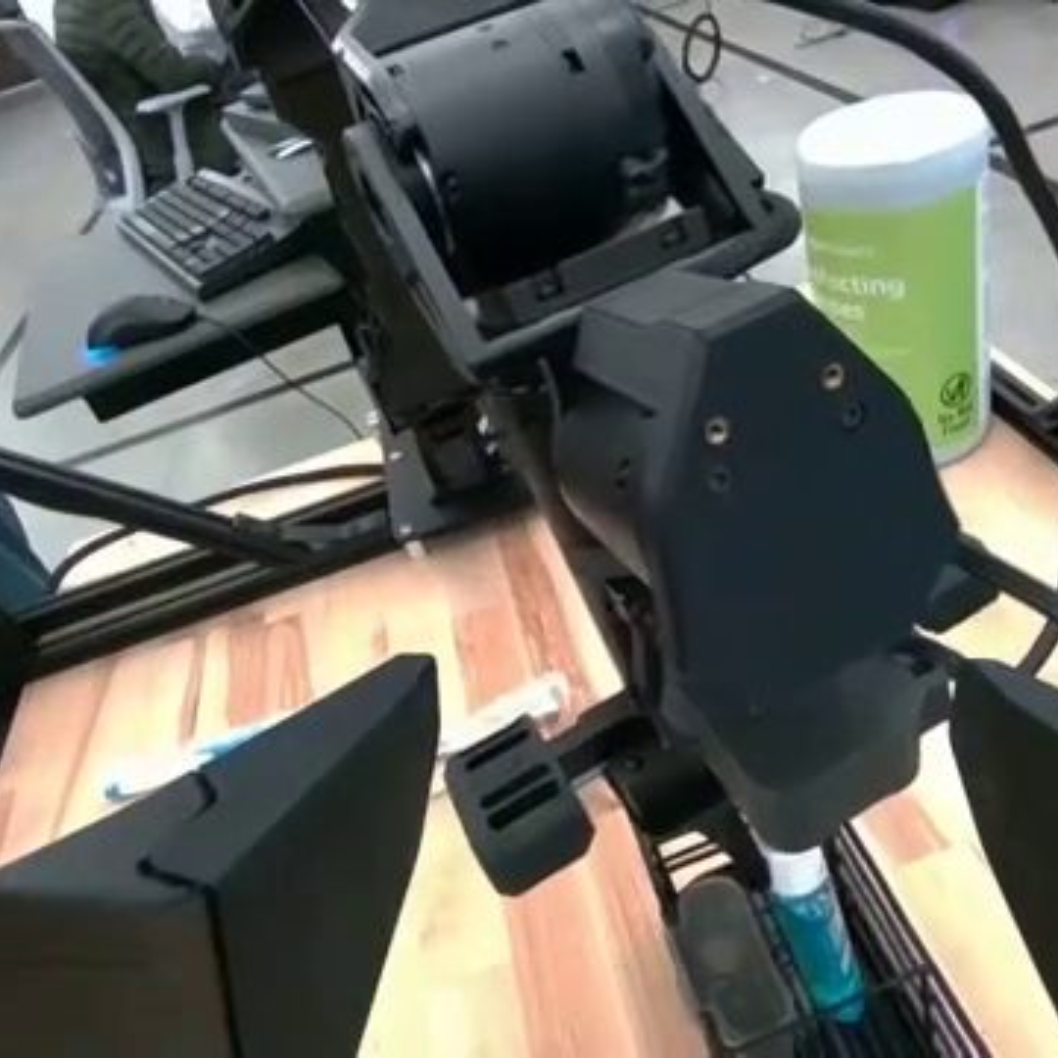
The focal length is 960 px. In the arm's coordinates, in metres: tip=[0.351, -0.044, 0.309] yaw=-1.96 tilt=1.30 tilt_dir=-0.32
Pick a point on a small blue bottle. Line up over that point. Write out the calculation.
Small blue bottle: at (803, 900)
Spot straight below the gripper: below the picture
Offset right in the picture ≈ 0.002 m
Offset up in the picture ≈ 0.113 m
Picture right, in the arm's axes = (cos(yaw), sin(yaw)) = (cos(-1.96), sin(-1.96)) = (-0.379, -0.925)
Picture up, in the arm's axes = (-sin(yaw), cos(yaw)) = (0.925, -0.379)
Move = offset right * picture right + offset up * picture up = 0.002 * (-0.379, -0.925) + 0.113 * (0.925, -0.379) = (0.104, -0.045) m
Target = tip + move = (0.351, -0.044) + (0.104, -0.045) = (0.455, -0.089) m
Distance to move = sqrt(0.104^2 + (-0.045)^2) = 0.113 m
Lined up before moving (within 0.02 m)? 0.113 >= 0.02, so no
